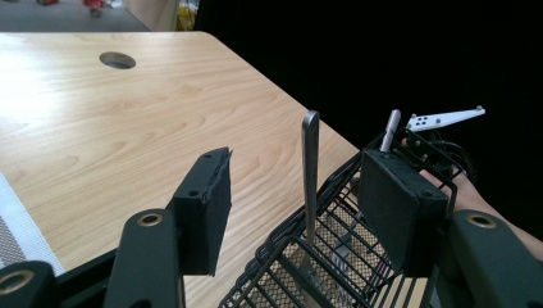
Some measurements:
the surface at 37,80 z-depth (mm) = 332
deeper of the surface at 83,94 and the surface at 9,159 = surface at 83,94
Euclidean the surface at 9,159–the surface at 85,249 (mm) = 117
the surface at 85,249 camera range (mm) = 220
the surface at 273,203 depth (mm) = 330
